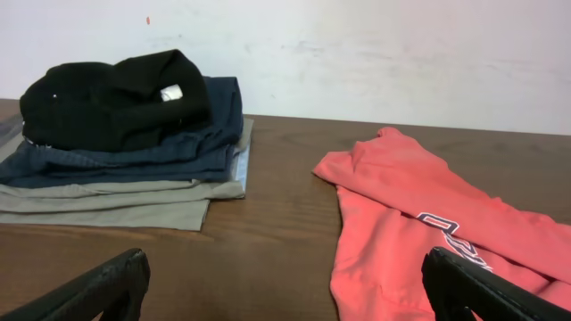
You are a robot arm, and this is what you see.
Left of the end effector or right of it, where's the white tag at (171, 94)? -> Left.
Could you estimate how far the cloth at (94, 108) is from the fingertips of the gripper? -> 14.8 in.
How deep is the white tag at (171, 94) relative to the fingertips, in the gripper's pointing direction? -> 13.7 in.
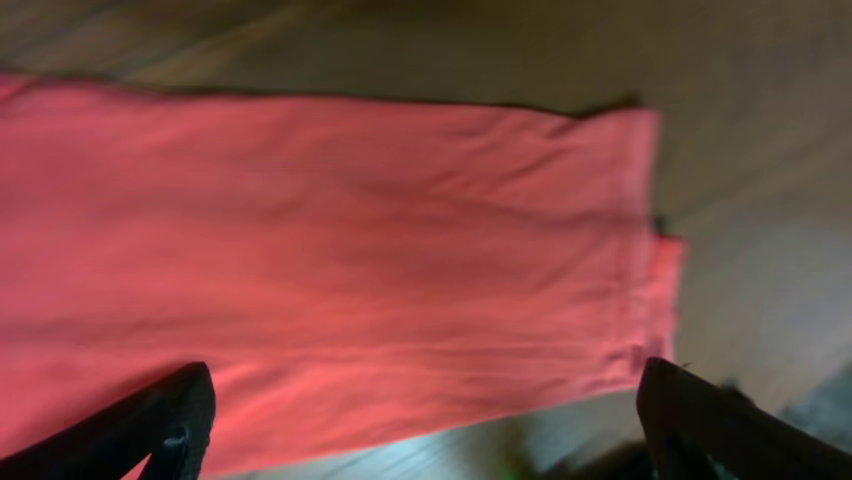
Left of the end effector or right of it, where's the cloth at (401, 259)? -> Left.
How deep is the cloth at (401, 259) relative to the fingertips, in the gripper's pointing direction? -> 6.3 in.
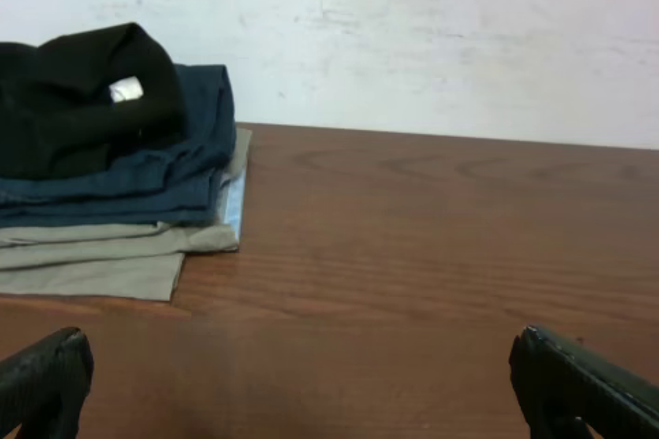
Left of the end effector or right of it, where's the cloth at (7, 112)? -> Left.
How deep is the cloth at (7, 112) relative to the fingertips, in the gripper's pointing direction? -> 11.2 in.
